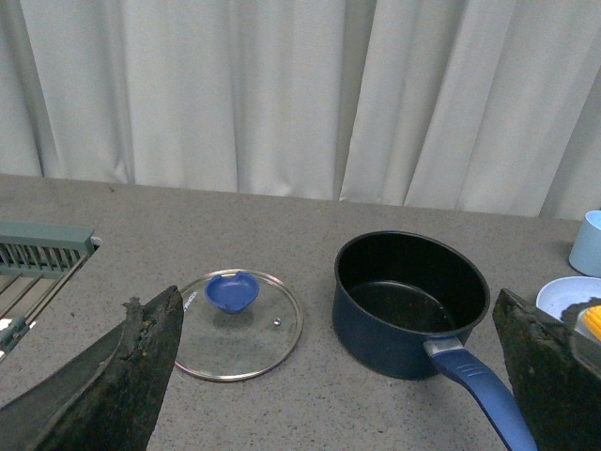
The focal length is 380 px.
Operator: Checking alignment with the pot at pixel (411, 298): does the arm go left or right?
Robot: right
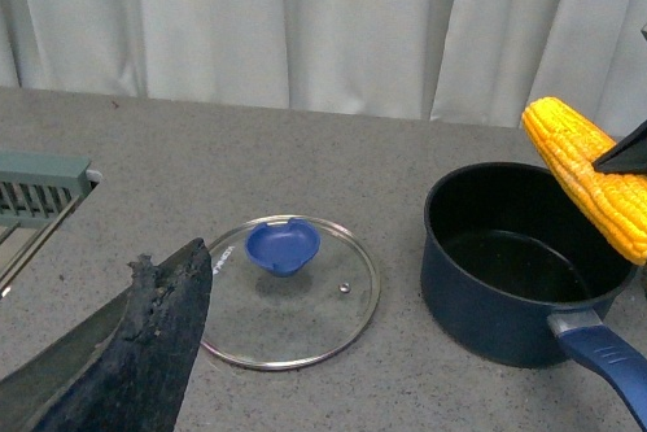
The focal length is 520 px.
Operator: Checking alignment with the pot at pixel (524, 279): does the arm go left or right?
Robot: right
